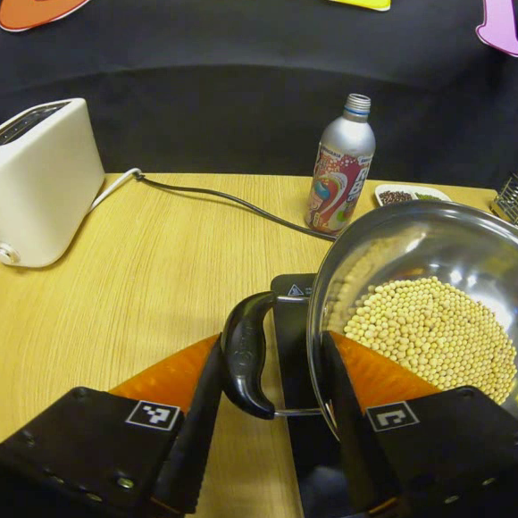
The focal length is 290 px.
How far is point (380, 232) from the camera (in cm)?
20.9
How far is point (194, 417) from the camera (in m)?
0.070
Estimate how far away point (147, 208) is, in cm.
34.8
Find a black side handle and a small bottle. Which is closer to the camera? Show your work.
Black side handle: pixel (243, 337), depth ≈ 12.6 cm
Small bottle: pixel (346, 149), depth ≈ 27.0 cm
Comparison: 12.6 < 27.0
Closer: black side handle
